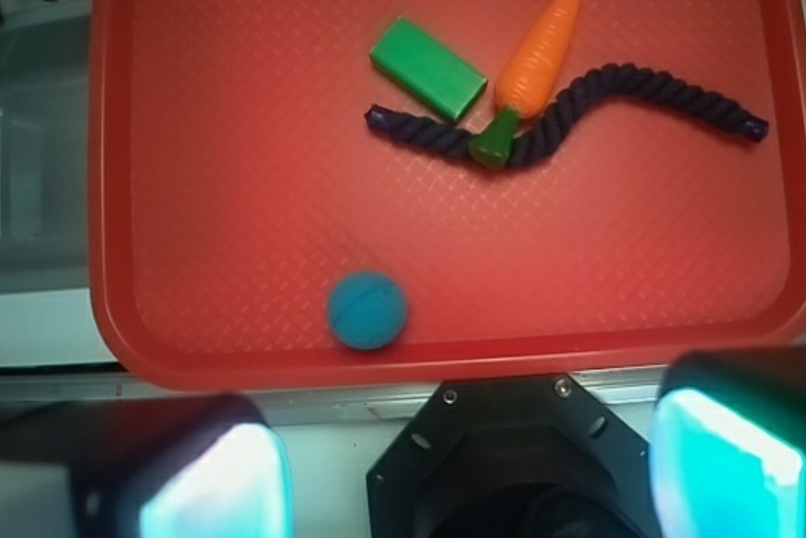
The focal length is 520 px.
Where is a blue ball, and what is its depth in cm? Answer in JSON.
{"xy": [367, 311], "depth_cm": 25.6}
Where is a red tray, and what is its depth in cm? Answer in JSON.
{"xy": [468, 357], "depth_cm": 27.4}
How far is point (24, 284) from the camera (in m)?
0.28
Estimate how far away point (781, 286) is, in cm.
29.7
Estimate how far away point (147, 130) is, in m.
0.29
